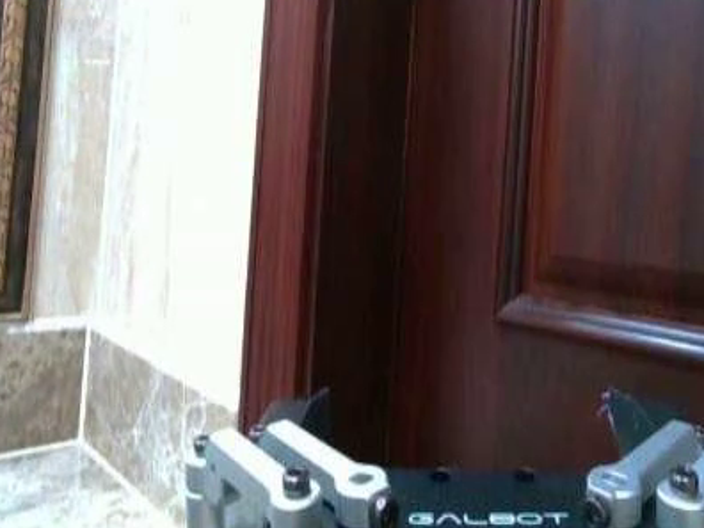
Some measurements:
[INFO] farther from viewpoint the surface at [280, 125] vs the surface at [655, 340]: the surface at [280, 125]
[INFO] farther from lens, the surface at [98, 48] or the surface at [644, 121]: the surface at [98, 48]
[INFO] the surface at [116, 408] depth (from camera): 72 centimetres
[INFO] 3D dist the surface at [98, 48] to the surface at [626, 102]: 68 centimetres
[INFO] farther one between the surface at [388, 356] and the surface at [626, 102]: the surface at [388, 356]
[INFO] distance from the surface at [644, 121] to the surface at [655, 340]: 12 centimetres
[INFO] Euclidean the surface at [116, 408]–the surface at [280, 125]: 37 centimetres
